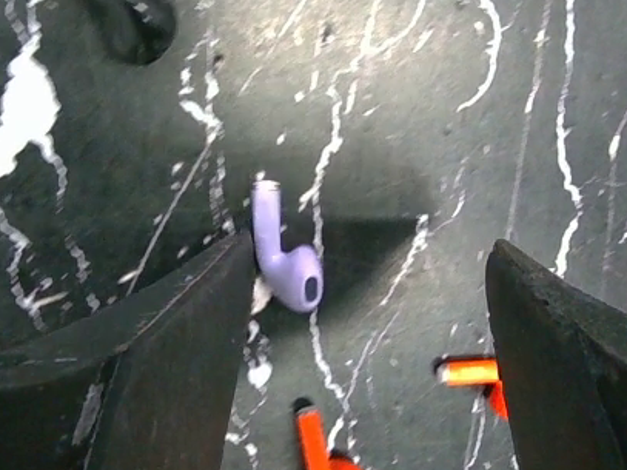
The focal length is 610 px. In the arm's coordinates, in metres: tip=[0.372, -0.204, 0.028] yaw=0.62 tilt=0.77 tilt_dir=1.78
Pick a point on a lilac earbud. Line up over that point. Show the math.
Lilac earbud: at (295, 276)
Spot straight below the gripper: (351, 237)
Offset right in the image ≈ -0.018 m
Offset up in the image ≈ -0.005 m
Image right, in the arm's axes = (cos(yaw), sin(yaw)) = (cos(0.62), sin(0.62)) = (0.814, 0.581)
Image up, in the arm's axes = (-sin(yaw), cos(yaw)) = (-0.581, 0.814)
Move = offset right × image right + offset up × image up = -0.018 × (0.814, 0.581) + (-0.005) × (-0.581, 0.814) = (-0.012, -0.015) m
Goal = tip + move = (0.372, -0.204) + (-0.012, -0.015) = (0.360, -0.219) m
Length of the move = √((-0.012)² + (-0.015)²) = 0.019 m
Already lined up (within 0.02 m)? 0.019 < 0.02, so yes
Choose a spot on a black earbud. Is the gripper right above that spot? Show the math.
Black earbud: at (136, 16)
Spot straight below the gripper: (351, 237)
Offset right in the image ≈ -0.050 m
Offset up in the image ≈ 0.055 m
Image right, in the arm's axes = (cos(yaw), sin(yaw)) = (cos(0.62), sin(0.62)) = (0.814, 0.581)
Image up, in the arm's axes = (-sin(yaw), cos(yaw)) = (-0.581, 0.814)
Move = offset right × image right + offset up × image up = -0.050 × (0.814, 0.581) + 0.055 × (-0.581, 0.814) = (-0.073, 0.016) m
Goal = tip + move = (0.372, -0.204) + (-0.073, 0.016) = (0.299, -0.188) m
Length of the move = √((-0.073)² + 0.016²) = 0.075 m
Lined up (within 0.02 m)? 0.075 ≥ 0.02, so no
